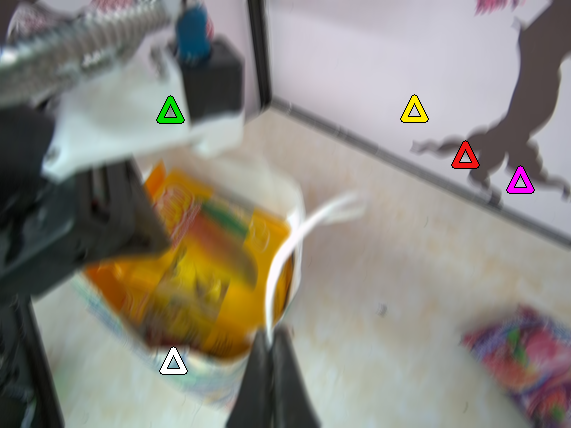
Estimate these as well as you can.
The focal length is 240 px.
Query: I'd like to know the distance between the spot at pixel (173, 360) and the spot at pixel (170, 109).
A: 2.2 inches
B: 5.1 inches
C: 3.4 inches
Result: B
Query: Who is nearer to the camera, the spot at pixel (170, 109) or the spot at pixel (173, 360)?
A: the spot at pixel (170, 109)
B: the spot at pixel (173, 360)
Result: A
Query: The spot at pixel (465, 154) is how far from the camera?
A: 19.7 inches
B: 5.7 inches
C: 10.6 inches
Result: A
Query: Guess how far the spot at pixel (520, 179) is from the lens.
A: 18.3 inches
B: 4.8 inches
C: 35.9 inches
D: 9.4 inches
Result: A
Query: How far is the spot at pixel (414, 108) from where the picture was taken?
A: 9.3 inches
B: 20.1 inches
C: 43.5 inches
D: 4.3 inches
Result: B
